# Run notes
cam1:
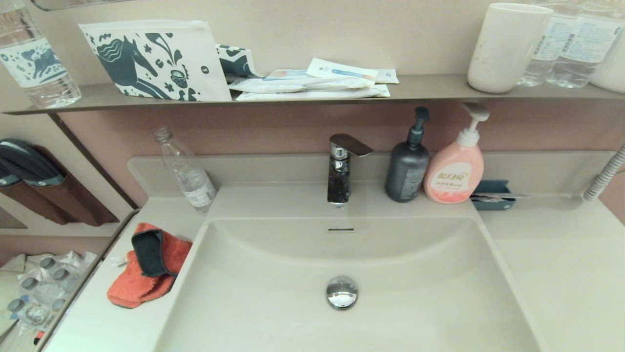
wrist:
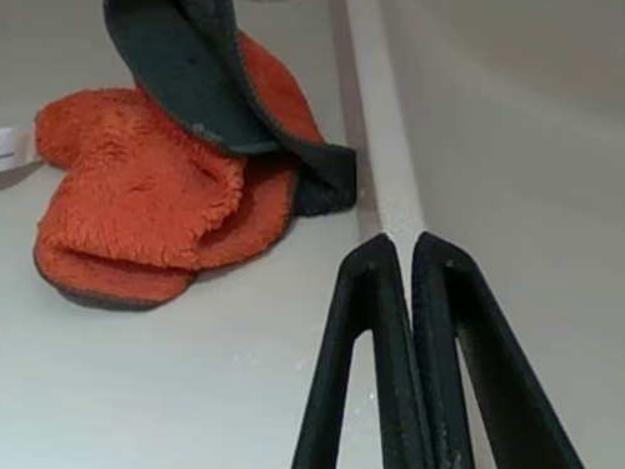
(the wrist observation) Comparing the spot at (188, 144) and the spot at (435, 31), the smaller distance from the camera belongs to the spot at (188, 144).
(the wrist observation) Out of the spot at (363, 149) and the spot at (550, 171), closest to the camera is the spot at (363, 149).
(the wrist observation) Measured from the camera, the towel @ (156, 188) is 0.34 m away.
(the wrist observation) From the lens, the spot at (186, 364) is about 0.32 m away.
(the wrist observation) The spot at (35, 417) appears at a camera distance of 0.31 m.
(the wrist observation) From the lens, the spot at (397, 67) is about 0.38 m away.
